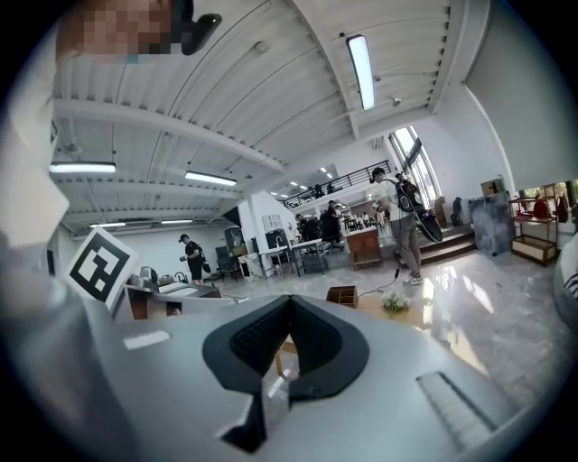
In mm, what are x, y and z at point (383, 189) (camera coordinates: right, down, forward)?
(1151, -482, 1454)

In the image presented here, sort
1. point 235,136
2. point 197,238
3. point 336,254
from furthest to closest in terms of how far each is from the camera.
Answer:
point 197,238, point 336,254, point 235,136

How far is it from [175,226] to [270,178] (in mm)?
4044

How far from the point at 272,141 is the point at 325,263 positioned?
287.8 cm

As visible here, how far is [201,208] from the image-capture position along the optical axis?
440.6 centimetres

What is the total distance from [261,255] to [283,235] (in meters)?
0.903

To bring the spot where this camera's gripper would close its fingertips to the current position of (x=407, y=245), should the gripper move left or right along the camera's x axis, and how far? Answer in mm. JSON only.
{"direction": "right", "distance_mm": 1422}

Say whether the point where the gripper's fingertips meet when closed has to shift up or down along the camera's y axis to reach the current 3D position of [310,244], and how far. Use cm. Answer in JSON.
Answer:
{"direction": "down", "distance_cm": 30.8}

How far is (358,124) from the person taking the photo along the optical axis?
212.9 cm

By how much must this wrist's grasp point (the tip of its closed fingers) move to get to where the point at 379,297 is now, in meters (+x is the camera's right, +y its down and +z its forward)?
(0.602, 0.404, 0.645)

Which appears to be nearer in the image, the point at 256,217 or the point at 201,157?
the point at 201,157

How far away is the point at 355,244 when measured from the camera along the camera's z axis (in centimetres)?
240.3

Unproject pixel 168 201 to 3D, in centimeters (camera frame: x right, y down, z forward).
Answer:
(-353.6, -79.0, 311.9)

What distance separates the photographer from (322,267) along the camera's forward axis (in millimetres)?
2890

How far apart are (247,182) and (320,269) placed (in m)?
3.072

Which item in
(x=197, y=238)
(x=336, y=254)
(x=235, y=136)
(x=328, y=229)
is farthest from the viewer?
(x=197, y=238)

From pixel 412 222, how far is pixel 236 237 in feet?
17.673

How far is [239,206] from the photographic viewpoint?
4624mm

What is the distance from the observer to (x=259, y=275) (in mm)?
3879

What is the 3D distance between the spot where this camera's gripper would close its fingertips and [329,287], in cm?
231.9

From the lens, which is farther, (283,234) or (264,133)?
(283,234)

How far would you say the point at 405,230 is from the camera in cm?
131.5

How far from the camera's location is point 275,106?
1.529 m

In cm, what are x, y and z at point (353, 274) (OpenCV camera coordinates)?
(117.4, 85.5, 231.6)

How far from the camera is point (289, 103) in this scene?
1513 mm

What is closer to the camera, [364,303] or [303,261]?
[364,303]

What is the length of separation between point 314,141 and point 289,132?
0.670 meters
